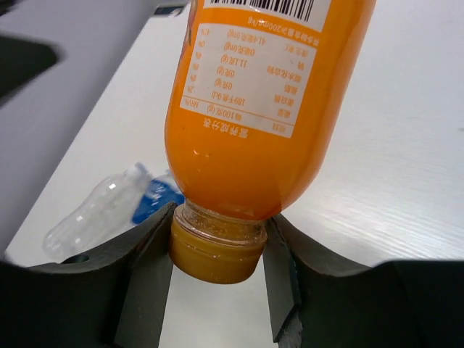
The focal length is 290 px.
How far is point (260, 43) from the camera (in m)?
0.083
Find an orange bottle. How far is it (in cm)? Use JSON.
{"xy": [266, 65], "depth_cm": 8.4}
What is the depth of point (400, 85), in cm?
36.4
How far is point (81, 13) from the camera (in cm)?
64.5
